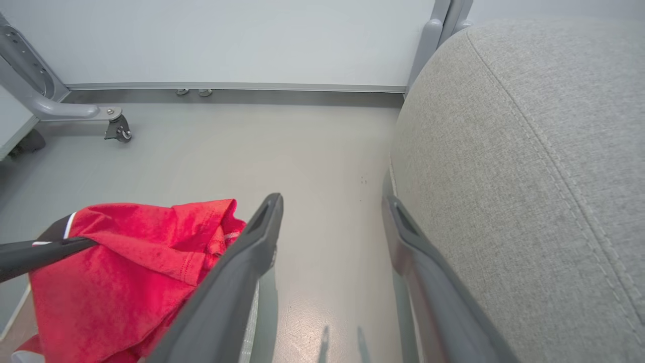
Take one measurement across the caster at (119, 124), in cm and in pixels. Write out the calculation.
True size ≈ 6.3 cm
Opposite edges: (117, 139), (121, 114)
Apparent size = √((121 - 117)² + (139 - 114)²) = 25 px
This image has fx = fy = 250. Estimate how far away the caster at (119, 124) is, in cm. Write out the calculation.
Distance = focal length · true size / apparent size = 250 · 6.3 / 25 = 63.0 cm
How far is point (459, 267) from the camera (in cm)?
20.2
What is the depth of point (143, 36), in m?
0.542
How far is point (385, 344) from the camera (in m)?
0.372
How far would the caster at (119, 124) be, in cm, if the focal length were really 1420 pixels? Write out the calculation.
Distance = focal length · true size / apparent size = 1420 · 6.3 / 25 = 357.8 cm
